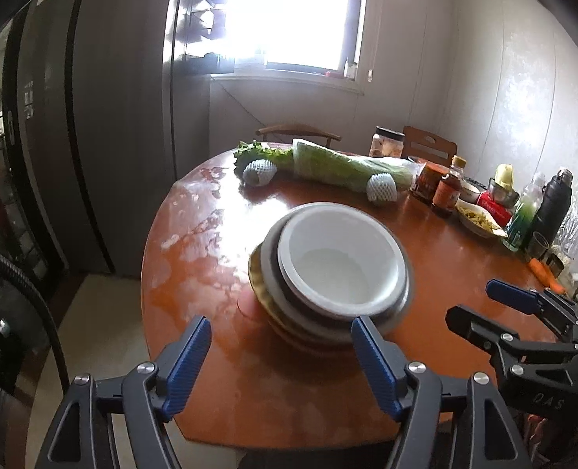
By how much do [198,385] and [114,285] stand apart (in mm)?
1268

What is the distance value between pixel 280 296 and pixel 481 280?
14.97 inches

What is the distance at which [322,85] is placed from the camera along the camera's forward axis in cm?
122.6

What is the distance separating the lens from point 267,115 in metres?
1.316

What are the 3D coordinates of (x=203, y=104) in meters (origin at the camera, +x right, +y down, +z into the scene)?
(-0.448, -0.705, 1.095)

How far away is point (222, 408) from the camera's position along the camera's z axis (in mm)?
148

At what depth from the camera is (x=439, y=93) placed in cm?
120.5

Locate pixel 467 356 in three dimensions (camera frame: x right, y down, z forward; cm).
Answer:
(21.5, 13.9, 20.1)

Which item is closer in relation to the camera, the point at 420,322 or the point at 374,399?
the point at 374,399

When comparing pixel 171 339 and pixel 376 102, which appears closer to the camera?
pixel 171 339

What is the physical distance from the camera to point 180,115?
0.837 m

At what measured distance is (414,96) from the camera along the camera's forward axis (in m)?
1.239

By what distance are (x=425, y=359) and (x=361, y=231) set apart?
15.5 centimetres

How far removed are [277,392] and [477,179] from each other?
148.3cm

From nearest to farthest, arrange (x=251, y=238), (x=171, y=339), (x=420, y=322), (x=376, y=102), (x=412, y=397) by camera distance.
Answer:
(x=412, y=397) → (x=171, y=339) → (x=420, y=322) → (x=251, y=238) → (x=376, y=102)

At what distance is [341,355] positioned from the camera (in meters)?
0.174

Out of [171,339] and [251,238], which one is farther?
[251,238]

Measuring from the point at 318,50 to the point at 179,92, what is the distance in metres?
0.934

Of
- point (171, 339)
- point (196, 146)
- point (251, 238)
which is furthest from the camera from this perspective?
point (196, 146)

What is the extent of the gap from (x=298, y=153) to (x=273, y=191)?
0.326 ft

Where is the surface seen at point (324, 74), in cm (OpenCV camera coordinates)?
(21.7, -98.6, 122.5)

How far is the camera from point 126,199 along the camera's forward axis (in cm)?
85.7

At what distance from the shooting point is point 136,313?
0.946 meters
